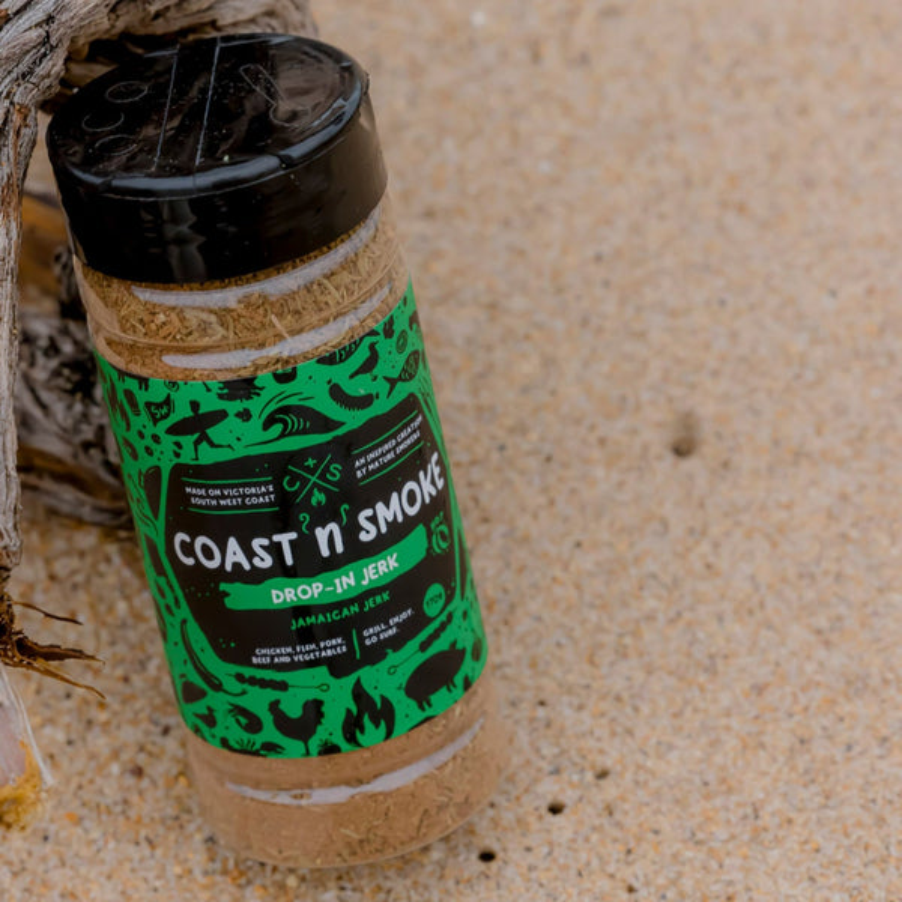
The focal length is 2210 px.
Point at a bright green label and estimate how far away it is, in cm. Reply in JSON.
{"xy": [302, 547], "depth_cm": 43.5}
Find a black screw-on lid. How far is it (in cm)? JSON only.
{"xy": [218, 158], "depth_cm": 40.6}
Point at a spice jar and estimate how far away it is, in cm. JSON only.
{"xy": [283, 444], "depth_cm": 42.5}
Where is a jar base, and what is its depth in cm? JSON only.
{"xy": [357, 791], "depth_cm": 46.3}
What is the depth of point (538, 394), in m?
0.572
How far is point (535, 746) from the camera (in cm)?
50.3
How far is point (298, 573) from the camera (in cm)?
43.8
